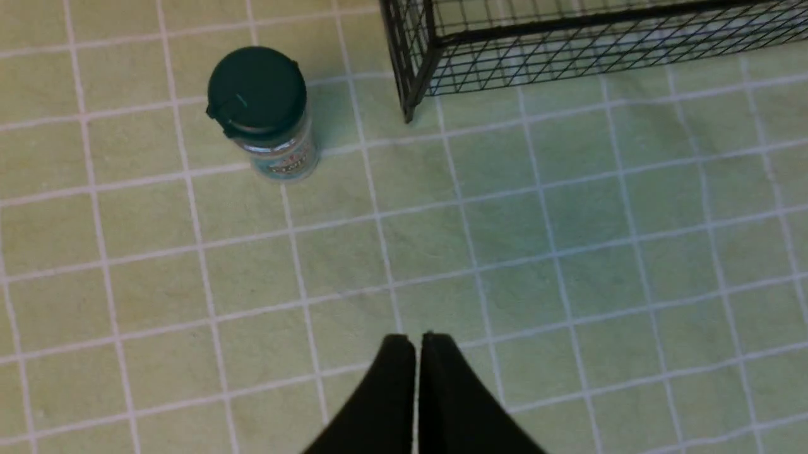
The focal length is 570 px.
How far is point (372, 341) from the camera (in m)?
0.31
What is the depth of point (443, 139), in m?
0.32
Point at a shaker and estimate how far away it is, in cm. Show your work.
Location: (269, 116)
Endpoints: (217, 122), (308, 106)
Apparent size = √((308 - 217)² + (122 - 106)²) = 92 px
True size ≈ 3.4 cm
Distance = focal length × true size / apparent size = 570 × 3.4 / 92 = 21.1 cm
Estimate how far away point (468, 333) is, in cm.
31.1
